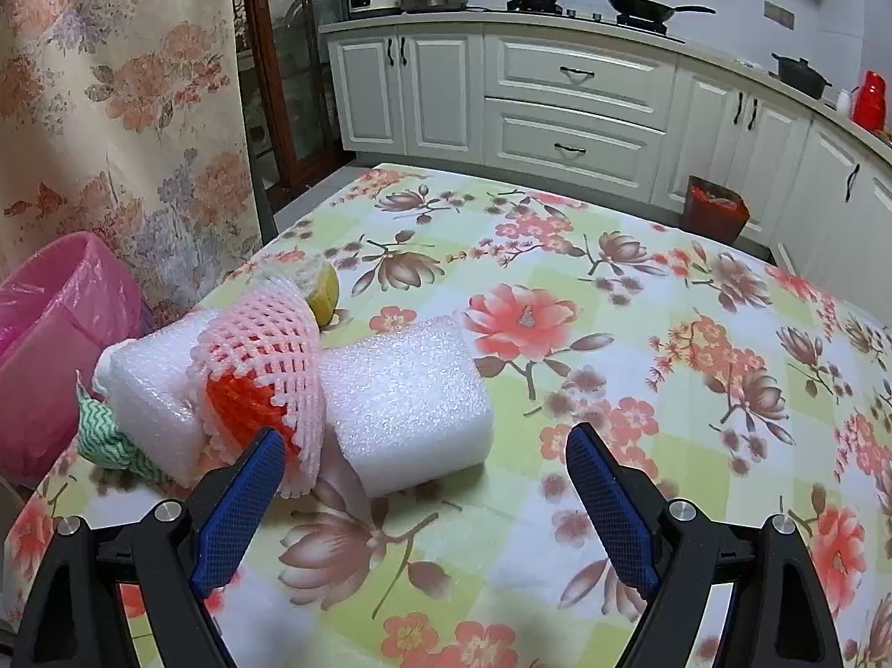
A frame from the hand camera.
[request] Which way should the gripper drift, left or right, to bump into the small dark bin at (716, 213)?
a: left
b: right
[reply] b: right
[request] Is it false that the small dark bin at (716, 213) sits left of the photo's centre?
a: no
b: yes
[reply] b: yes
